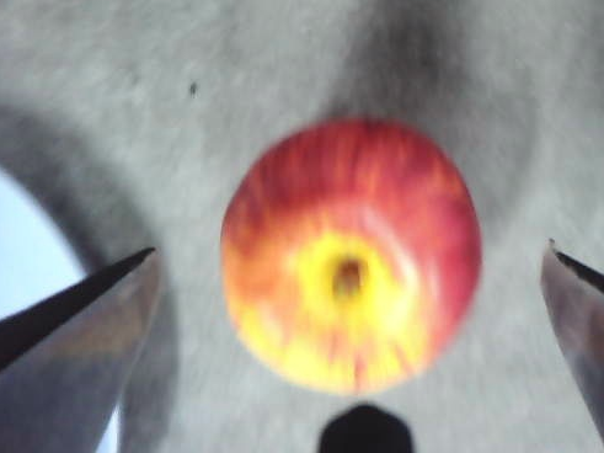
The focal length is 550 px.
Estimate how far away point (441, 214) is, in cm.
13.7
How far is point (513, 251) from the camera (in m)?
0.192
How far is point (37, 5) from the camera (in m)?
0.222
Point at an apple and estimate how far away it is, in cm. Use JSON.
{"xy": [352, 250], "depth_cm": 14.0}
